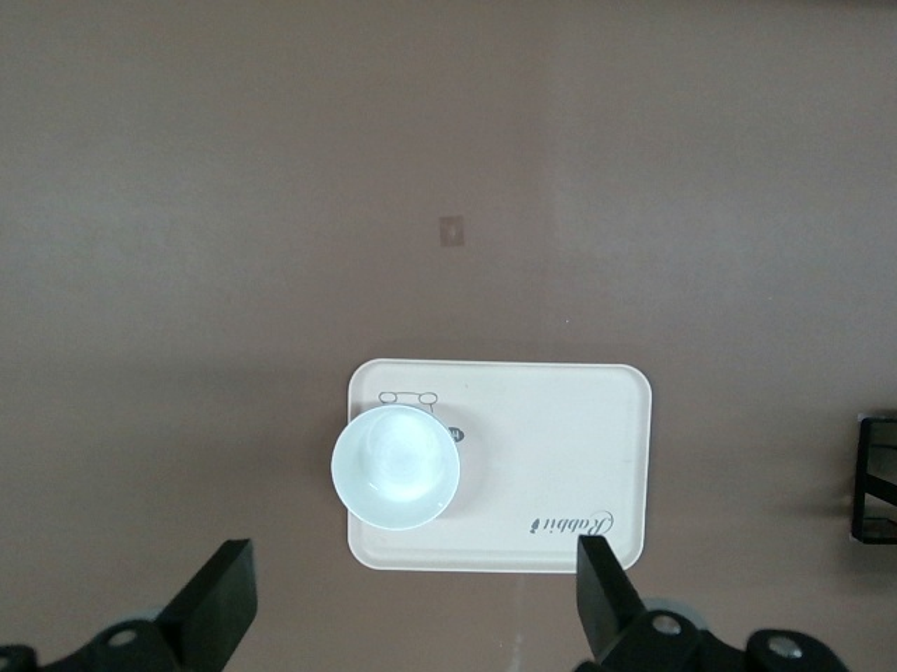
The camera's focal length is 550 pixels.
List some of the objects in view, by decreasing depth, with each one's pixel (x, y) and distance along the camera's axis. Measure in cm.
1. white rectangular tray: [551, 455]; 56.0 cm
2. white bowl: [394, 466]; 54.5 cm

